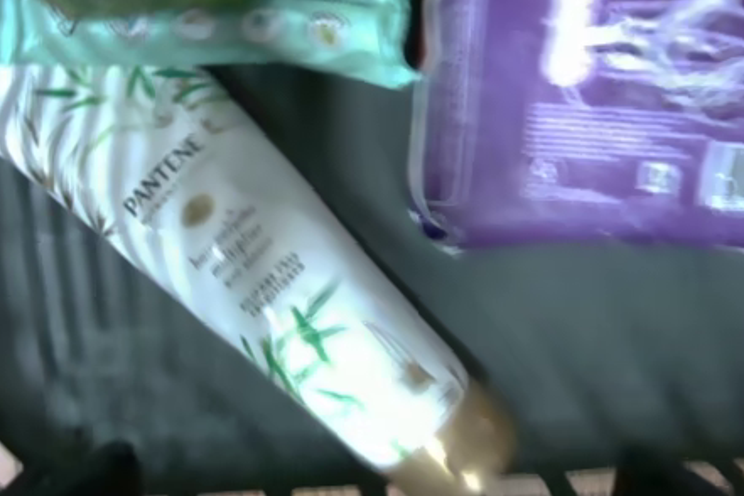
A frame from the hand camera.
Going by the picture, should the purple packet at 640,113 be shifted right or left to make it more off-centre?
right
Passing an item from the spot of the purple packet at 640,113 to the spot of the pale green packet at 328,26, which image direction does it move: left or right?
left
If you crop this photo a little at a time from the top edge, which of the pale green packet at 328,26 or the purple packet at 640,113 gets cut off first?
the pale green packet
